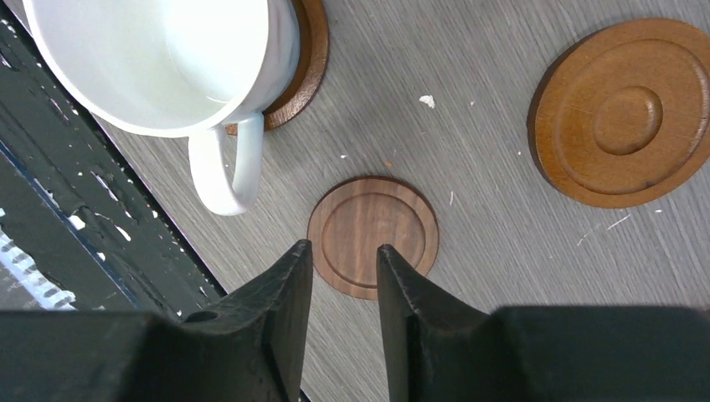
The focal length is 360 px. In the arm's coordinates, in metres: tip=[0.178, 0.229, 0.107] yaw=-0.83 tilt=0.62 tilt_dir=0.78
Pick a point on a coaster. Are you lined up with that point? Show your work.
Coaster: pixel (619, 138)
Going straight down, the gripper lands at: (349, 198)
Offset right in the image ≈ 0.167 m
Offset up in the image ≈ 0.039 m
Image right, in the arm's axes = (cos(yaw), sin(yaw)) = (cos(-0.83), sin(-0.83)) = (0.675, -0.738)
Image up, in the arm's axes = (-sin(yaw), cos(yaw)) = (0.738, 0.675)
Move = offset right × image right + offset up × image up = 0.167 × (0.675, -0.738) + 0.039 × (0.738, 0.675) = (0.142, -0.097) m
Target = tip + move = (0.178, 0.229) + (0.142, -0.097) = (0.320, 0.132) m
Distance to move = √(0.142² + (-0.097)²) = 0.172 m
Lined up (within 0.02 m)? 0.172 ≥ 0.02, so no
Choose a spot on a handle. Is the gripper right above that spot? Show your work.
Handle: pixel (228, 200)
Going straight down, the gripper lands at: (349, 198)
Offset right in the image ≈ -0.050 m
Offset up in the image ≈ 0.018 m
Image right, in the arm's axes = (cos(yaw), sin(yaw)) = (cos(-0.83), sin(-0.83)) = (0.675, -0.738)
Image up, in the arm's axes = (-sin(yaw), cos(yaw)) = (0.738, 0.675)
Move = offset right × image right + offset up × image up = -0.050 × (0.675, -0.738) + 0.018 × (0.738, 0.675) = (-0.020, 0.049) m
Target = tip + move = (0.178, 0.229) + (-0.020, 0.049) = (0.158, 0.278) m
Distance to move = √((-0.020)² + 0.049²) = 0.053 m
Lined up (within 0.02 m)? 0.053 ≥ 0.02, so no
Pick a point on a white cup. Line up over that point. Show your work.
White cup: pixel (176, 67)
Going straight down, the gripper lands at: (349, 198)
Offset right in the image ≈ -0.088 m
Offset up in the image ≈ 0.077 m
Image right, in the arm's axes = (cos(yaw), sin(yaw)) = (cos(-0.83), sin(-0.83)) = (0.675, -0.738)
Image up, in the arm's axes = (-sin(yaw), cos(yaw)) = (0.738, 0.675)
Move = offset right × image right + offset up × image up = -0.088 × (0.675, -0.738) + 0.077 × (0.738, 0.675) = (-0.003, 0.117) m
Target = tip + move = (0.178, 0.229) + (-0.003, 0.117) = (0.175, 0.346) m
Distance to move = √((-0.003)² + 0.117²) = 0.117 m
Lined up already (within 0.02 m)? 0.117 ≥ 0.02, so no
